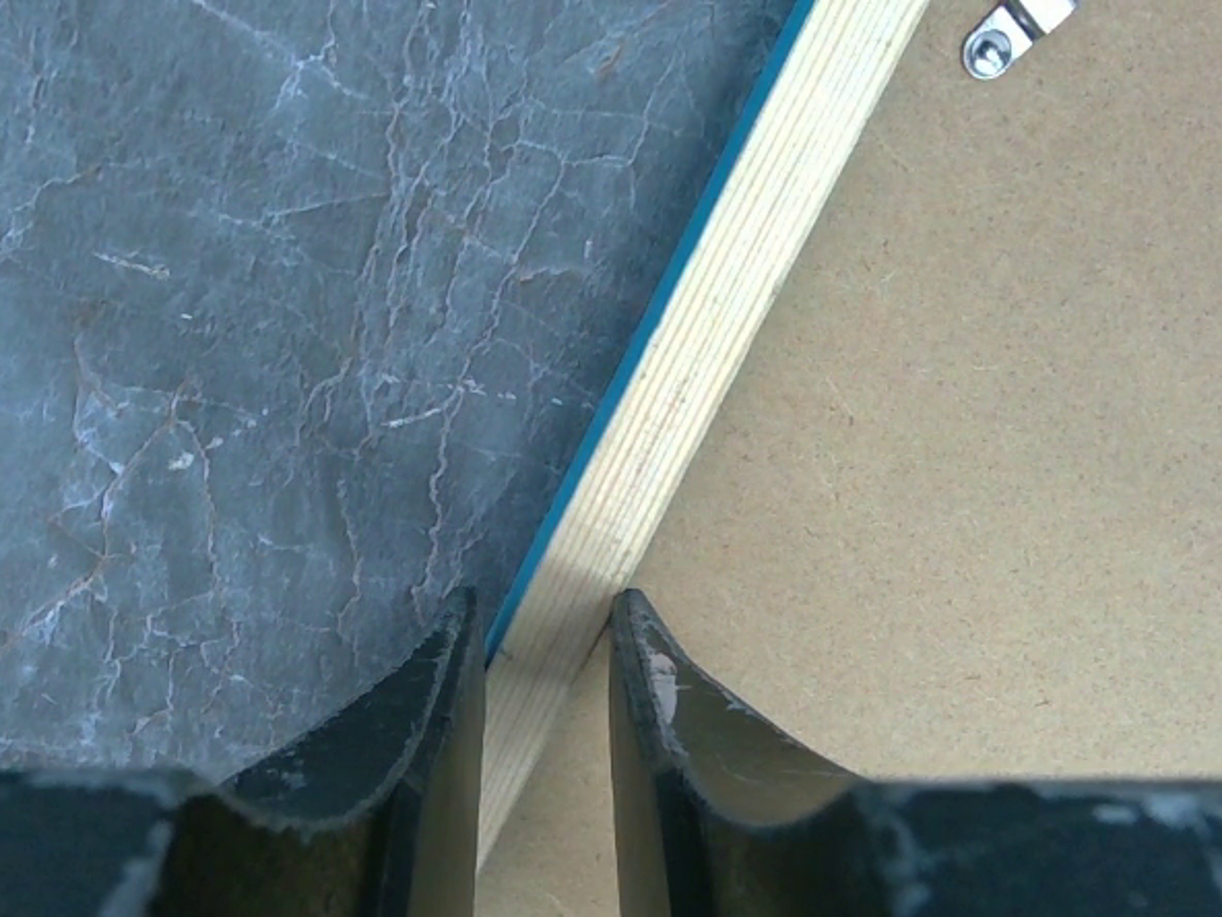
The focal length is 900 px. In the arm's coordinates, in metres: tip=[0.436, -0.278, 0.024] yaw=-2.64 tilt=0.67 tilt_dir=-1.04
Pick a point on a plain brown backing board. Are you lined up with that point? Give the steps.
Plain brown backing board: at (1035, 556)
Spot straight below the gripper: (547, 609)
Error right in the picture ~ 0.083 m
Error up in the picture ~ 0.007 m
Picture right, in the arm's axes = (cos(yaw), sin(yaw)) = (cos(-2.64), sin(-2.64)) = (-0.877, -0.481)
Picture up, in the arm's axes = (-sin(yaw), cos(yaw)) = (0.481, -0.877)
Move = error right * picture right + error up * picture up = 0.083 * (-0.877, -0.481) + 0.007 * (0.481, -0.877) = (-0.069, -0.046) m
Target = tip + move = (0.436, -0.278) + (-0.069, -0.046) = (0.367, -0.324) m
Length of the move = sqrt((-0.069)**2 + (-0.046)**2) = 0.083 m
Lined up (within 0.02 m)? 0.083 >= 0.02, so no
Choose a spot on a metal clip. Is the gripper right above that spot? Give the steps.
Metal clip: at (1010, 42)
Spot straight below the gripper: (547, 609)
Error right in the picture ~ 0.070 m
Error up in the picture ~ 0.088 m
Picture right, in the arm's axes = (cos(yaw), sin(yaw)) = (cos(-2.64), sin(-2.64)) = (-0.877, -0.481)
Picture up, in the arm's axes = (-sin(yaw), cos(yaw)) = (0.481, -0.877)
Move = error right * picture right + error up * picture up = 0.070 * (-0.877, -0.481) + 0.088 * (0.481, -0.877) = (-0.019, -0.111) m
Target = tip + move = (0.436, -0.278) + (-0.019, -0.111) = (0.417, -0.389) m
Length of the move = sqrt((-0.019)**2 + (-0.111)**2) = 0.113 m
Lined up (within 0.02 m)? 0.113 >= 0.02, so no
